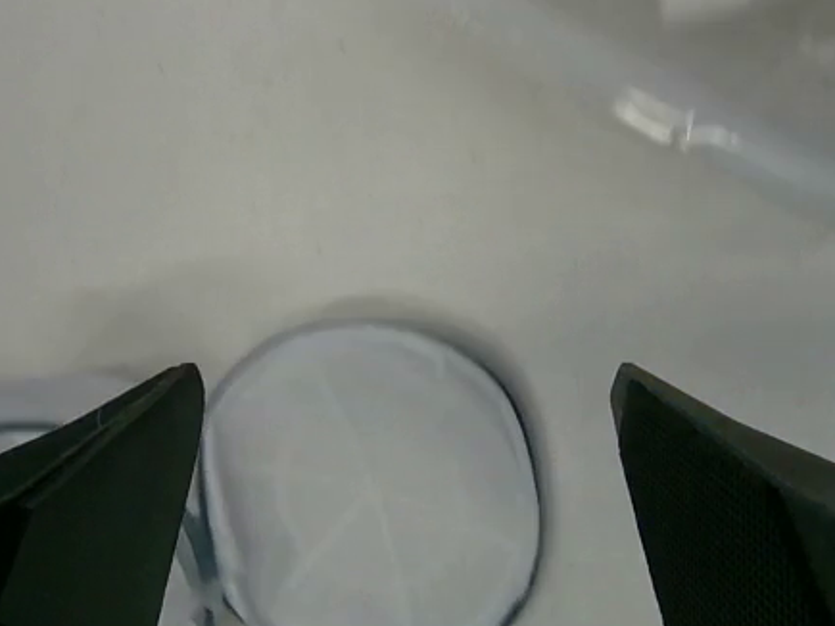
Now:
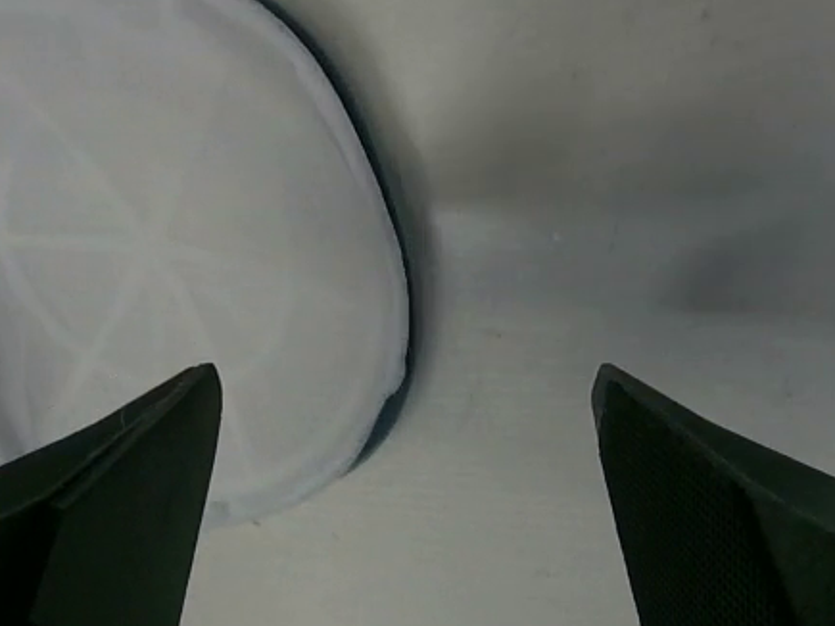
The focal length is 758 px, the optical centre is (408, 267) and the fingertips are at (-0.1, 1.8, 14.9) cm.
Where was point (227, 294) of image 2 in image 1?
[420, 526]
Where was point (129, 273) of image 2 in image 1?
[353, 505]
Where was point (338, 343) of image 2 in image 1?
[488, 563]
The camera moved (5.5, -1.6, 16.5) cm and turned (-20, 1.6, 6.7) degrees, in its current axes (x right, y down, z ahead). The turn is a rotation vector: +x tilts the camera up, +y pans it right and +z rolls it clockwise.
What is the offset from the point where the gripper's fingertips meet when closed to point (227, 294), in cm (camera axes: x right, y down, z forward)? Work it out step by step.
Match in image 1: (420, 526)
Lens distortion: small
Without the rotation = (420, 526) rotated by (20, -1.6, -6.7) degrees = (412, 251)
Parallax in x = 412 - 227 = 185 px
Pixels from centre = 412 - 408 = 4 px
Depth = (focal length × move right - pixels from centre × move ahead) / parallax = (758 × 5.5 - 4 × 16.5) / 185 = (4169 - 66) / 185 = 4103 / 185 = 22.2 cm
Right of the camera = (x - centre x) × depth / focal length = (227 - 408) × 22.2 / 758 = -5.3 cm
Down from the camera = (y - centre y) × depth / focal length = (294 - 267) × 22.2 / 758 = 0.8 cm
Offset = (right, down, depth) - fingertips = (-5.3, 0.8, 22.2) - (-0.1, 1.8, 14.9) = (-5.2, -1.0, 7.3) cm
Between the fingers? no
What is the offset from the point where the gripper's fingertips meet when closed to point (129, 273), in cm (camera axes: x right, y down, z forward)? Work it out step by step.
Match in image 1: (353, 505)
Lens distortion: small
Without the rotation = (353, 505) rotated by (20, -1.6, -6.7) degrees = (346, 239)
Parallax in x = 346 - 129 = 217 px
Pixels from centre = 346 - 408 = -62 px
Depth = (focal length × move right - pixels from centre × move ahead) / parallax = (758 × 5.5 - (-62) × 16.5) / 217 = (4169 - (-1023)) / 217 = 5192 / 217 = 23.9 cm
Right of the camera = (x - centre x) × depth / focal length = (129 - 408) × 23.9 / 758 = -8.8 cm
Down from the camera = (y - centre y) × depth / focal length = (273 - 267) × 23.9 / 758 = 0.2 cm
Offset = (right, down, depth) - fingertips = (-8.8, 0.2, 23.9) - (-0.1, 1.8, 14.9) = (-8.7, -1.6, 9.0) cm
Between the fingers? no
